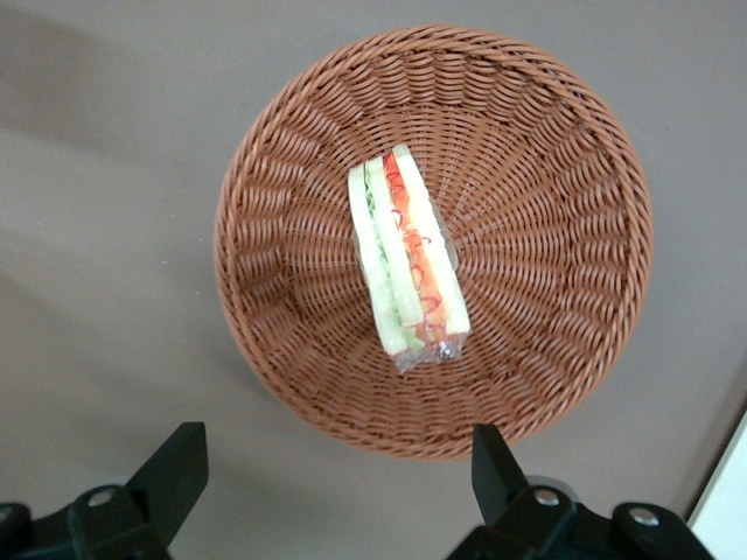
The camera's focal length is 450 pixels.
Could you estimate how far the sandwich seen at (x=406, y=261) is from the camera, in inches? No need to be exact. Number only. 10
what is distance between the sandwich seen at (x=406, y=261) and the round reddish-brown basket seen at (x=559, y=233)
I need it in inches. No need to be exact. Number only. 6
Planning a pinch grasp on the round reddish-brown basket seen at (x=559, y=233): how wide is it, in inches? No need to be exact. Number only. 11
